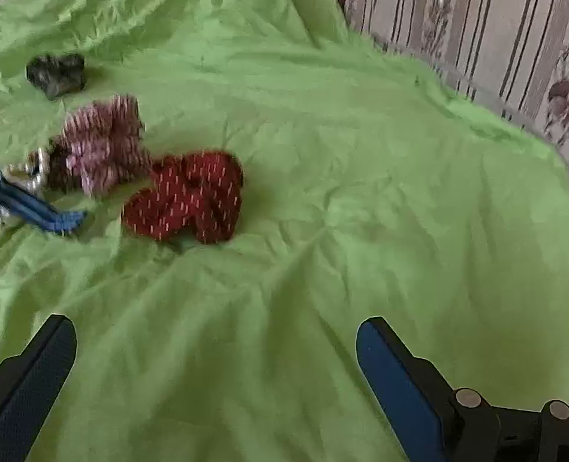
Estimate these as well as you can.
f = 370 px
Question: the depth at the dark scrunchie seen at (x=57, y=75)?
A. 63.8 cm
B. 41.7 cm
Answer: B.

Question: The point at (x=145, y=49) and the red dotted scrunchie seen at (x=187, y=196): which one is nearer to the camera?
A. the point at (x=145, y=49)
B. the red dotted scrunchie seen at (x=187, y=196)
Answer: B.

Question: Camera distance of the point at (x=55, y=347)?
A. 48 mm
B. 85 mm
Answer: B.

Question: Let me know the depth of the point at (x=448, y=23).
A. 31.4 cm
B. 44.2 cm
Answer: B.

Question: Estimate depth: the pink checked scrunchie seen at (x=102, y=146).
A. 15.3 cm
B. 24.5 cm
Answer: B.

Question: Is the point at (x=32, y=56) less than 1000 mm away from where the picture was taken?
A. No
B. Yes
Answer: B.

